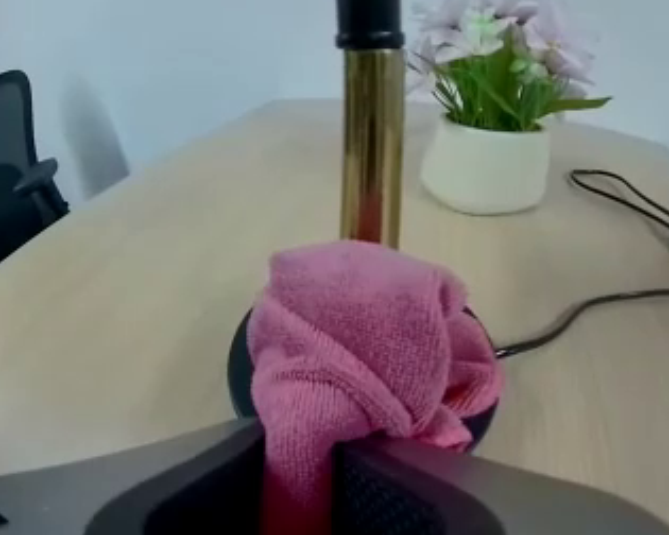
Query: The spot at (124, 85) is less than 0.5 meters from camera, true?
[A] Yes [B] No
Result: B
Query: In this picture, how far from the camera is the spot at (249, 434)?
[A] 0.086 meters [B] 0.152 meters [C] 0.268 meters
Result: A
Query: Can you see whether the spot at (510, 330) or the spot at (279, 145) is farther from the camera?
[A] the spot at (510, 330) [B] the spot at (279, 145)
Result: B
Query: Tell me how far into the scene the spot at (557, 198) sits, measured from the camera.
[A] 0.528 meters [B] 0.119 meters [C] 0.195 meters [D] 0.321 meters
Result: D
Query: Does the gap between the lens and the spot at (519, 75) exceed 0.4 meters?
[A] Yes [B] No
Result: B
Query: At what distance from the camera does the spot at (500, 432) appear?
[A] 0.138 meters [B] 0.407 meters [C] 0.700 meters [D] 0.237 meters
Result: A
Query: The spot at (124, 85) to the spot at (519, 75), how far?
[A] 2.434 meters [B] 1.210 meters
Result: B
